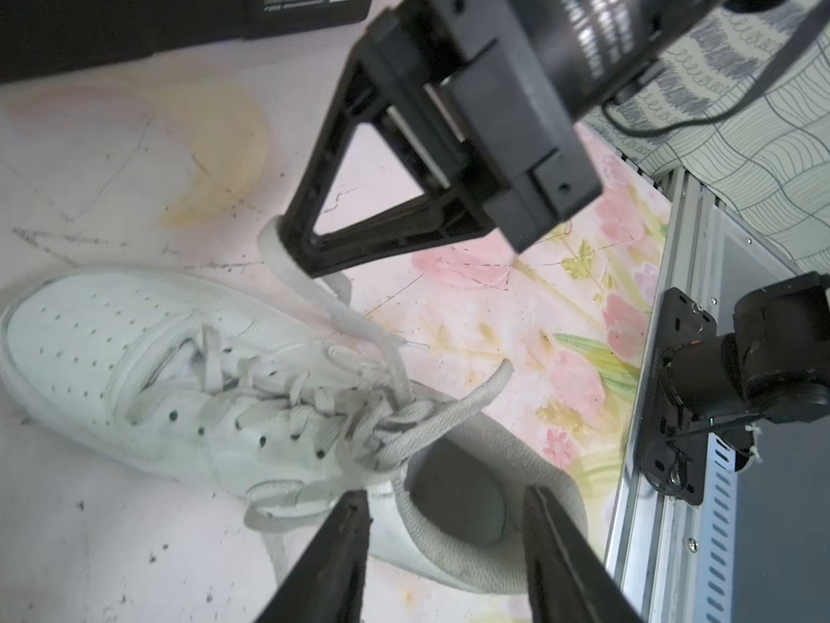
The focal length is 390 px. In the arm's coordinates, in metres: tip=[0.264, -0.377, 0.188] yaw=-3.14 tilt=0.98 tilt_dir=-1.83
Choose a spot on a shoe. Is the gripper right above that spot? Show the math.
Shoe: at (152, 363)
Where the gripper would land: (383, 506)
Gap right in the image: about -0.100 m
Gap up in the image: about 0.052 m
Image right, in the arm's axes = (cos(yaw), sin(yaw)) = (cos(-3.14), sin(-3.14)) = (-1.000, -0.002)
Image up, in the arm's axes = (-sin(yaw), cos(yaw)) = (0.002, -1.000)
Move = gap right * image right + gap up * image up = -0.100 * (-1.000, -0.002) + 0.052 * (0.002, -1.000) = (0.100, -0.052) m
New position = tip + move = (0.264, -0.377) + (0.100, -0.052) = (0.364, -0.429) m
Length of the move = sqrt(0.100^2 + (-0.052)^2) = 0.113 m
Lined up (within 0.02 m)? 0.113 >= 0.02, so no
